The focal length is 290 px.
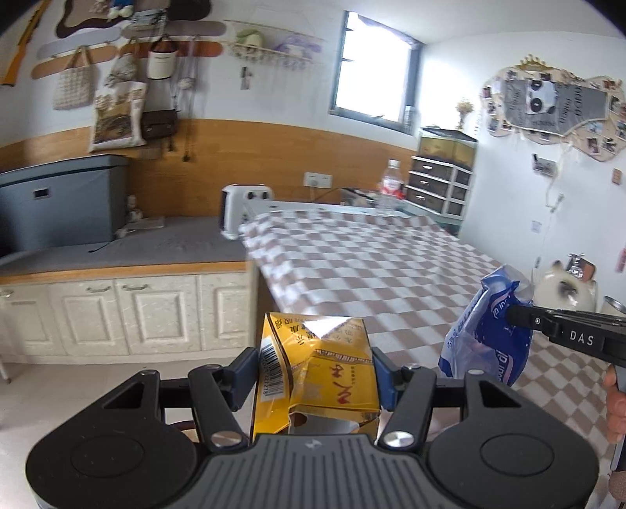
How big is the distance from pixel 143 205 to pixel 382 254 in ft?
4.340

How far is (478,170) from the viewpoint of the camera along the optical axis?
4.430ft

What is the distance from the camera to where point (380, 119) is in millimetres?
1671

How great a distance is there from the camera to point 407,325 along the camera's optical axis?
390 millimetres

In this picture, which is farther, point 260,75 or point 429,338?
point 260,75

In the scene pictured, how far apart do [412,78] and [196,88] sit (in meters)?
1.472

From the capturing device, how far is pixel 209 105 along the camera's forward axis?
1245 mm

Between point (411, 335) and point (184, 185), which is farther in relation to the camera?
point (184, 185)

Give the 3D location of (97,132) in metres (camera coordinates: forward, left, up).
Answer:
(0.993, 1.057, 0.757)

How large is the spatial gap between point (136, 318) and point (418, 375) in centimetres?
124.0

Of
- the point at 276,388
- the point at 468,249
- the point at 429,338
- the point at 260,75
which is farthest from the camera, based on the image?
the point at 260,75

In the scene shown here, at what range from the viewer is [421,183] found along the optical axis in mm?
1502

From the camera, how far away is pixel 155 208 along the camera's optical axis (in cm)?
137.8

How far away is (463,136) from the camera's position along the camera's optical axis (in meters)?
1.268

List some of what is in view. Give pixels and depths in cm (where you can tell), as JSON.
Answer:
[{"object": "crumpled yellow carton", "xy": [317, 376], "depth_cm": 11.3}, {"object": "grey box", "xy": [59, 204]}, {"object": "wrapper", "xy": [489, 337], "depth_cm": 22.3}]

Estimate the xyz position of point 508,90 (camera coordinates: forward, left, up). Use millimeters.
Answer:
(1022, -1034, 1038)

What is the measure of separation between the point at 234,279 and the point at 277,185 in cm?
71.5

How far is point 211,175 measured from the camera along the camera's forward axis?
1.423m
